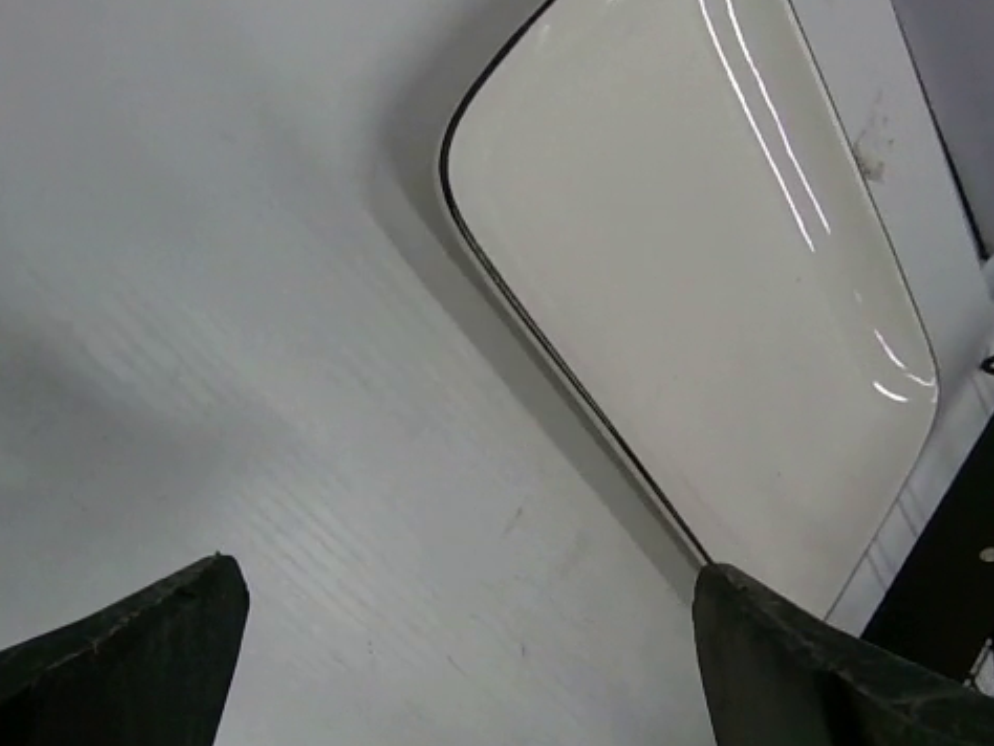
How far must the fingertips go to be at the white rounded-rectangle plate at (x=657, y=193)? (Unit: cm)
Roughly 19.7 centimetres.

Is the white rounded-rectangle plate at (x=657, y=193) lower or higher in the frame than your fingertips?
Higher.

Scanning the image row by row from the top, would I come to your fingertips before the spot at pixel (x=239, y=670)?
Yes.

